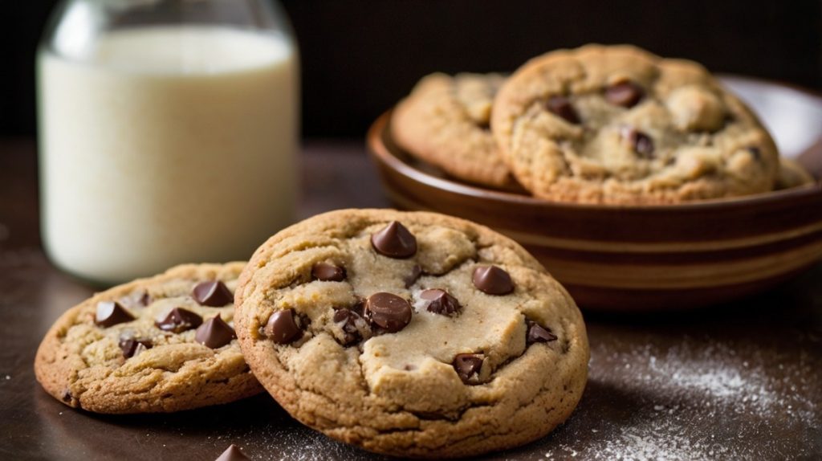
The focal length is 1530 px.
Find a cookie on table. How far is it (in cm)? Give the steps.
Pixel: (410, 332)
Endpoints: (238, 293), (585, 373)
Size in pixels = sqrt((585 - 238)^2 + (373 - 293)^2) = 356 px
Physical size ≈ 8.4 cm
Distance = focal length * physical size / size in pixels = 1530 * 8.4 / 356 = 36.1 cm
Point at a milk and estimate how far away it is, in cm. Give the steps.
Pixel: (167, 149)
Endpoints: (43, 223), (295, 71)
Size in pixels = sqrt((295 - 43)^2 + (223 - 71)^2) = 294 px
Physical size ≈ 8.7 cm
Distance = focal length * physical size / size in pixels = 1530 * 8.7 / 294 = 45.3 cm
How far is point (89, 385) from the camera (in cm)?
37.0
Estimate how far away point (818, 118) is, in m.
0.509
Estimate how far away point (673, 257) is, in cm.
42.4
